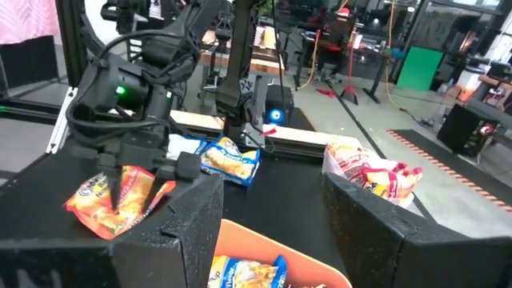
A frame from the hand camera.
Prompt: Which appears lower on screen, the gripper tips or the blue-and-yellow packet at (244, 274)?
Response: The blue-and-yellow packet at (244, 274) is lower in the photo.

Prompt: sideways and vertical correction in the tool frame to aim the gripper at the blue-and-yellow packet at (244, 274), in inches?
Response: You'd move 0.9 inches to the left and 8.4 inches down.

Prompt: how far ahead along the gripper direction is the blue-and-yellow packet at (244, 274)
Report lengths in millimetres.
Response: 151 millimetres or so.

